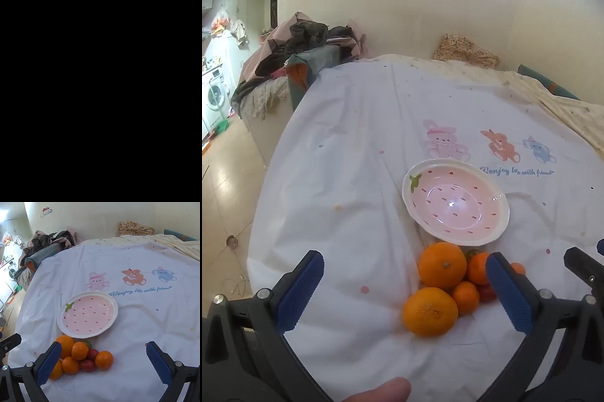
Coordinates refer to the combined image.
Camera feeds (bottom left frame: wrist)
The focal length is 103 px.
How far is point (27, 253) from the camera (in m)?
0.630
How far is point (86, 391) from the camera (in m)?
0.172
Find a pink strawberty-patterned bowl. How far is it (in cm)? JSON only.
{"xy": [87, 314], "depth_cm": 34.8}
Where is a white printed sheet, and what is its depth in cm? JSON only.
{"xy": [158, 318], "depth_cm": 28.0}
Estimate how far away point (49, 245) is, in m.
0.647
